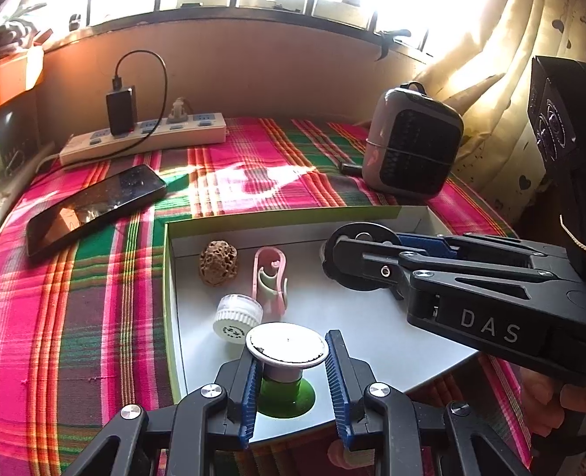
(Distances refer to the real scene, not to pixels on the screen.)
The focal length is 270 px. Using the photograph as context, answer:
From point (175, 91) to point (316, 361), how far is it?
0.512 meters

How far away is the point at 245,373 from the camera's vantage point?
0.084 metres

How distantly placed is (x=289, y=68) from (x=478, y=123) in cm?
47.2

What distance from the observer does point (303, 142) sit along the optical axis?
40.9cm

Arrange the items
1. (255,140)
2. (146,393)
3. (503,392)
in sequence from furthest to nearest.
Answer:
(255,140) > (503,392) > (146,393)

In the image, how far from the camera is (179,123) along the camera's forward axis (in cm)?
34.9

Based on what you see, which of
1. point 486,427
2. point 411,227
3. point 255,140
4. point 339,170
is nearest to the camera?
point 486,427

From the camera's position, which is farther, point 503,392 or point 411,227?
point 411,227

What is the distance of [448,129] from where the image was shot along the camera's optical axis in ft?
0.858

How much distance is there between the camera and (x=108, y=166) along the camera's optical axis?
0.293 metres

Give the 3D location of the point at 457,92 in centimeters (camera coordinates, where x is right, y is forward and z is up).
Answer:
(34.6, 44.2, 32.4)

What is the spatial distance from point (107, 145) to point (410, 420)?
415 millimetres

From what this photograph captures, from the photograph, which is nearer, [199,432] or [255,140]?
[199,432]

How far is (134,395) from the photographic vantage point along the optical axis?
4.59 inches

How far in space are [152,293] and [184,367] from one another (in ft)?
0.207

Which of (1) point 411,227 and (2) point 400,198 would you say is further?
(2) point 400,198

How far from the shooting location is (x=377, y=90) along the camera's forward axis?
50.9 cm

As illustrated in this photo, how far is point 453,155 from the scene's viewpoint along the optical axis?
0.922ft

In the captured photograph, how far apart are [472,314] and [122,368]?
0.579 ft

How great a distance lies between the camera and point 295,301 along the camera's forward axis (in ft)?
0.604

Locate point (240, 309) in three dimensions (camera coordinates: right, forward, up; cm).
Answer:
(-2.9, 14.2, -3.8)

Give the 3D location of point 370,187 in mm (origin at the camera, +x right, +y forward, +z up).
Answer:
(95, 324, 64)

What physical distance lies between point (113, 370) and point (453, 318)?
0.176 m
